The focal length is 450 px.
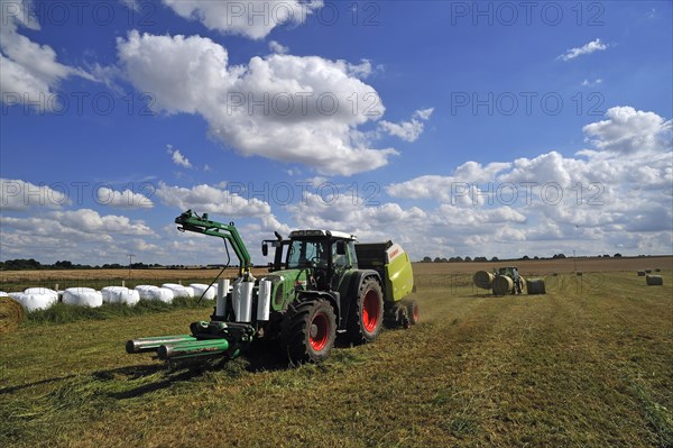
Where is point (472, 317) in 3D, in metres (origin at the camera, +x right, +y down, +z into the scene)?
(4.25, 2.90, 13.88)

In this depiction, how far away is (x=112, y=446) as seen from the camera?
174 inches

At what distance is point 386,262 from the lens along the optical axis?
11.6 m

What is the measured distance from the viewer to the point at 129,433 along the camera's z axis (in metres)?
4.72

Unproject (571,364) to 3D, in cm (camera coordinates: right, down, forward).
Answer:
(392, 234, 743)

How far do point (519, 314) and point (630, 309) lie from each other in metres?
4.23

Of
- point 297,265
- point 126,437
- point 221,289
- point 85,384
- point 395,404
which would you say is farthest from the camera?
point 297,265

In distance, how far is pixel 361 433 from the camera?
15.1 ft

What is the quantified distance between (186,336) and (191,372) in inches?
29.6

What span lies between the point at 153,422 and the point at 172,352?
2.86 feet

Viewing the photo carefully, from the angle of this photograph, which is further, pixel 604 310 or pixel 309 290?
pixel 604 310

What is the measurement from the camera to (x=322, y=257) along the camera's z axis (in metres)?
9.37

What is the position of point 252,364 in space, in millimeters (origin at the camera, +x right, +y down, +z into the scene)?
(-1409, 2364, 7504)

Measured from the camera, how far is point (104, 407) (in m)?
5.59

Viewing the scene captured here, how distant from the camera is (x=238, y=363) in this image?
733 cm

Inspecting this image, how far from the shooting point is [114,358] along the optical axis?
856 cm

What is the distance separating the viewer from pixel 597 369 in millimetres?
7070

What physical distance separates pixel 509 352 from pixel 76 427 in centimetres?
711

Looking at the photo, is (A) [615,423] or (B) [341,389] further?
(B) [341,389]

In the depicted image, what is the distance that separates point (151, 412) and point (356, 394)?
254cm

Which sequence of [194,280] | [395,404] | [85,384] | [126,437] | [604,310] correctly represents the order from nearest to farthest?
[126,437] → [395,404] → [85,384] → [604,310] → [194,280]

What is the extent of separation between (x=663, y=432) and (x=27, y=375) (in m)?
8.96

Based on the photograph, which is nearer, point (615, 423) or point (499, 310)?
point (615, 423)
